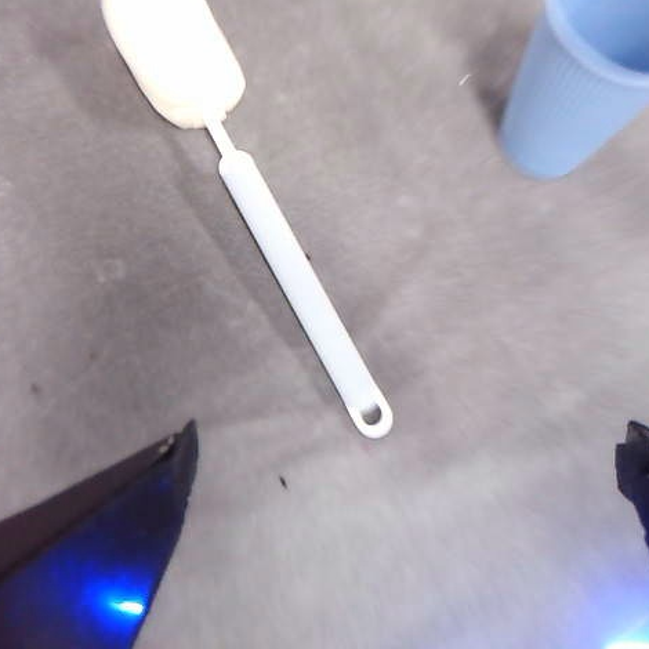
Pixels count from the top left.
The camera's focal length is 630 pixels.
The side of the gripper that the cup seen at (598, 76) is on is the right.
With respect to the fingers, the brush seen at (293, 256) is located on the left.
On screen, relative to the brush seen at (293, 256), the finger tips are lower.
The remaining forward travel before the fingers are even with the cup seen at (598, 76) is 21.1 centimetres.
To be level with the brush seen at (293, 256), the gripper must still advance 19.8 centimetres.
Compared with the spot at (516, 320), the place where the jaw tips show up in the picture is lower.
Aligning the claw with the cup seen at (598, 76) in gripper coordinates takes 9.0 centimetres right and 7.5 centimetres up.
